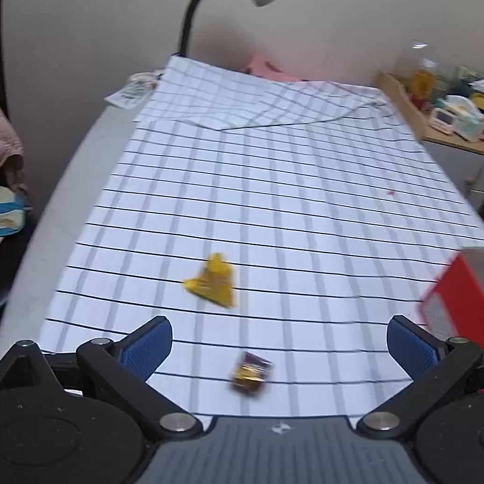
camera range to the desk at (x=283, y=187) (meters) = 0.565
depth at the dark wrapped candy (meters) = 0.295
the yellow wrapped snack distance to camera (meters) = 0.360
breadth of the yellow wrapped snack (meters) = 0.052
